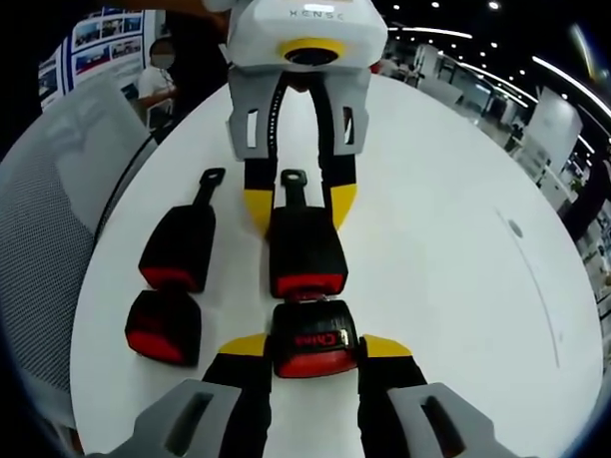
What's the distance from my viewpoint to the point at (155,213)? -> approx. 7.6in
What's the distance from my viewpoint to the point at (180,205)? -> approx. 8.0in
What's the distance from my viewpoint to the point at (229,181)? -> approx. 9.2in
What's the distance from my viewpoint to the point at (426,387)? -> approx. 1.9in
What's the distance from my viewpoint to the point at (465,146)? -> approx. 17.4in
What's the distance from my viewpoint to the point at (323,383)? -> approx. 4.4in
